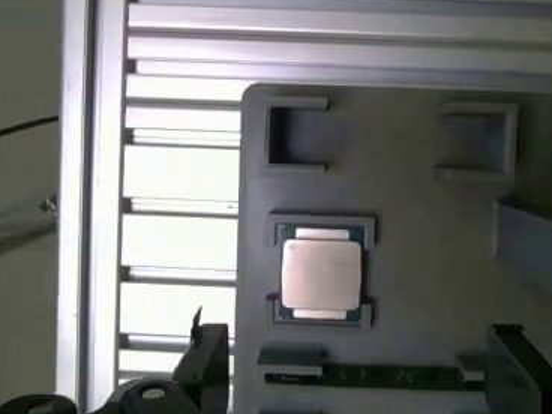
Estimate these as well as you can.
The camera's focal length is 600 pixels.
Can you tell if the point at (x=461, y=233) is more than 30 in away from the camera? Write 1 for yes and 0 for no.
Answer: 0
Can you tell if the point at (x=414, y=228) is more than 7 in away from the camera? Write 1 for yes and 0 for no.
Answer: 1
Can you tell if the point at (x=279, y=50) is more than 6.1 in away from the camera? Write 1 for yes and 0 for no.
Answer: 1
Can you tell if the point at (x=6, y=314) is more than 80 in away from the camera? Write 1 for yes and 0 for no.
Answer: 0
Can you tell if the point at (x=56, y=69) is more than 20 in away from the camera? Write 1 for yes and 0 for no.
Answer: 1
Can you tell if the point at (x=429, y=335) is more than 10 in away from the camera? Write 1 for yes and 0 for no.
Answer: 1
